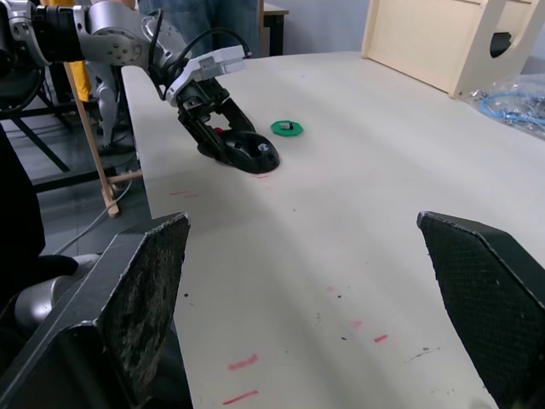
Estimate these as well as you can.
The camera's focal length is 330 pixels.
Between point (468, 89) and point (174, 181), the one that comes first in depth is point (174, 181).
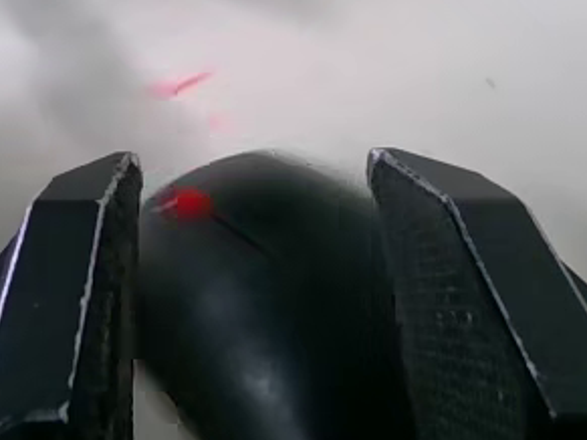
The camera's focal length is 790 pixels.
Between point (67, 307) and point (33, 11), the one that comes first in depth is point (67, 307).
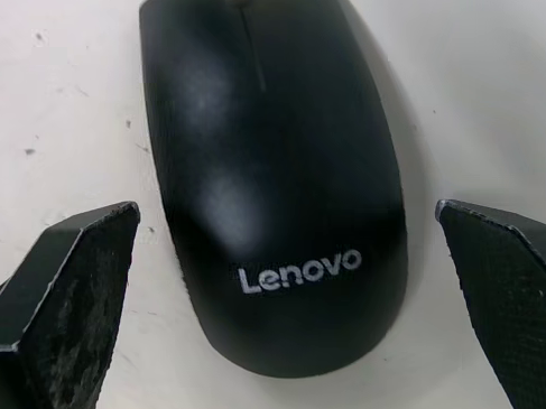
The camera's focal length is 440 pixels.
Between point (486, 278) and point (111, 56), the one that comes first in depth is point (486, 278).
